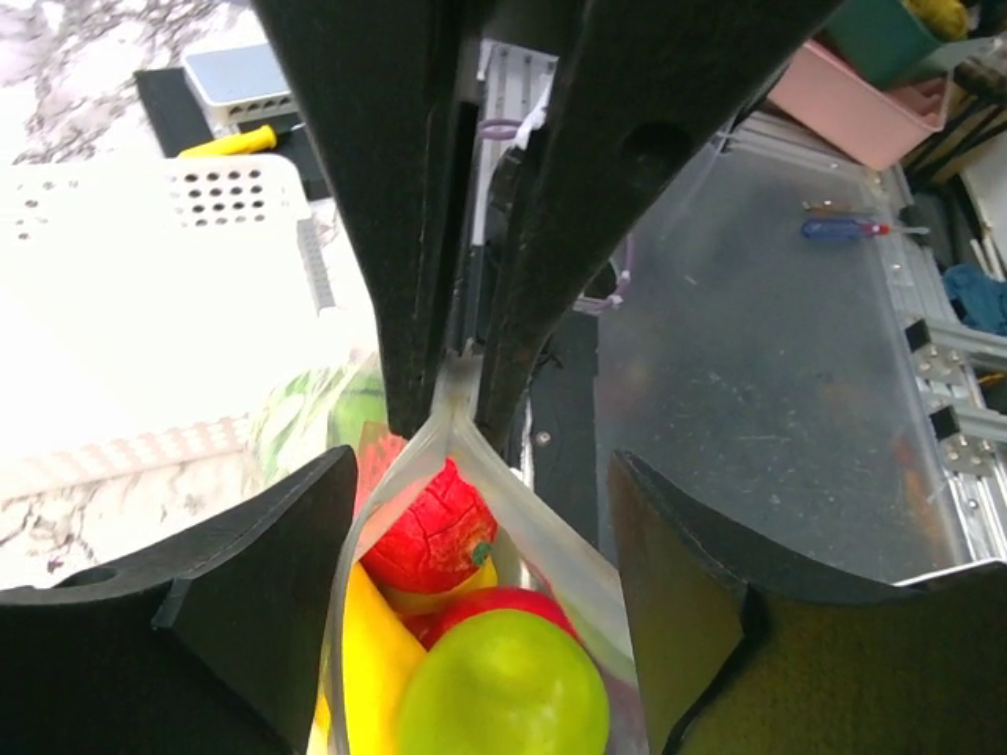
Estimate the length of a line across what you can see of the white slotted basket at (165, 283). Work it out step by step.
Actual size ~ 21.6 cm
Edge pixels: (158, 160), (168, 462)
Size in the image = sqrt((168 - 158)**2 + (462 - 160)**2) = 302 px
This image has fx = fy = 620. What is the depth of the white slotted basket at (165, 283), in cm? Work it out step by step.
Distance from the camera = focal length * actual size / size in the image = 620 * 21.6 / 302 = 44.3 cm
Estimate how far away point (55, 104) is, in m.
0.537
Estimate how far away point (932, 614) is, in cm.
4.0
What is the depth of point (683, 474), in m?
0.538
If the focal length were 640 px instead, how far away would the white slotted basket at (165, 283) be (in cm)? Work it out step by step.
Distance from the camera = focal length * actual size / size in the image = 640 * 21.6 / 302 = 45.8 cm
